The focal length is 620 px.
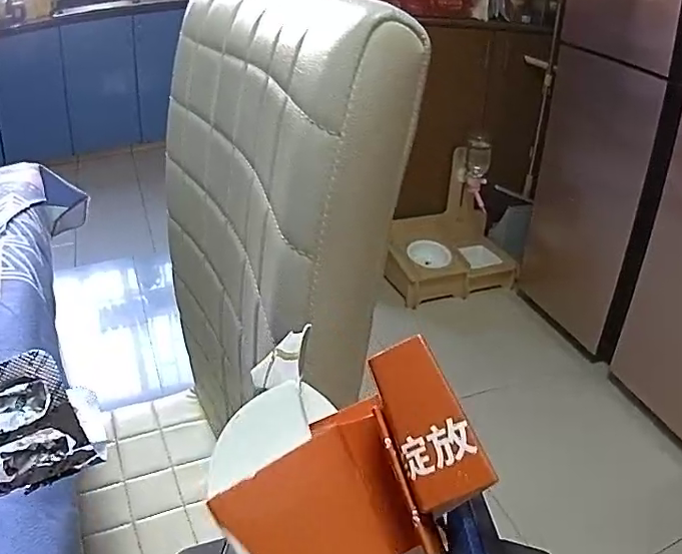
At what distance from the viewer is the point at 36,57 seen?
271.3 centimetres

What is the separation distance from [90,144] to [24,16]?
34.25 inches

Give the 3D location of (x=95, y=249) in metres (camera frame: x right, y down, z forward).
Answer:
(-0.916, -0.118, 2.190)

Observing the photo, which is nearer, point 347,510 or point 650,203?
point 347,510

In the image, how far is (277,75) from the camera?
0.358m

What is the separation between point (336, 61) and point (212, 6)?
29.8 cm

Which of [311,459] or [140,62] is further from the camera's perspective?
[140,62]

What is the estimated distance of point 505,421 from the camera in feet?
4.610

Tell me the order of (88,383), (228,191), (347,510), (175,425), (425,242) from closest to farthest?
(347,510)
(228,191)
(175,425)
(88,383)
(425,242)

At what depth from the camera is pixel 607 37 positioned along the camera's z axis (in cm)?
134.0

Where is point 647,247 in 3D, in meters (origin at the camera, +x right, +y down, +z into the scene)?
(0.727, -0.085, 1.350)

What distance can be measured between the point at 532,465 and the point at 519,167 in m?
1.078

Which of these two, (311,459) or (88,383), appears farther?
(88,383)

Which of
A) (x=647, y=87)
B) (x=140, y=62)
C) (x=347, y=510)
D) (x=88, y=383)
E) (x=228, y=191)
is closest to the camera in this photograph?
(x=347, y=510)

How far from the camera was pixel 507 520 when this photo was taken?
114.6cm

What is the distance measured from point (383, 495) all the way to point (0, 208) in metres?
0.582

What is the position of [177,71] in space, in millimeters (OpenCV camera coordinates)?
(-162, -208, 581)

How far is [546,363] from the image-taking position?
160.8 centimetres

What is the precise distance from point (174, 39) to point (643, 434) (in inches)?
109.49

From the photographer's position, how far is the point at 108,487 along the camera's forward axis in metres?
0.648

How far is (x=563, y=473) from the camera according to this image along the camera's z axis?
126.1cm

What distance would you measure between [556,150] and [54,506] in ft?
5.188

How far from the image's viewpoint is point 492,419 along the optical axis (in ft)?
4.631
